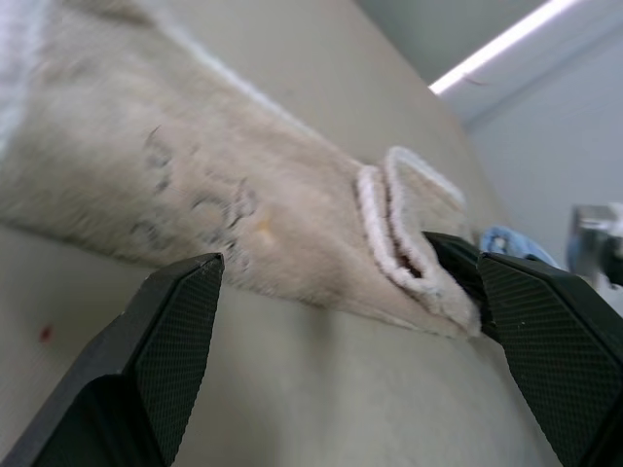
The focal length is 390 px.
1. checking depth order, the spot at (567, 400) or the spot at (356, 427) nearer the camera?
The spot at (567, 400).
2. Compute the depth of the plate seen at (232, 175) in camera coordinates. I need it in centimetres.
Can't see any plate.
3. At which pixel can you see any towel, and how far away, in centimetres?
(224, 213), 14.0 centimetres
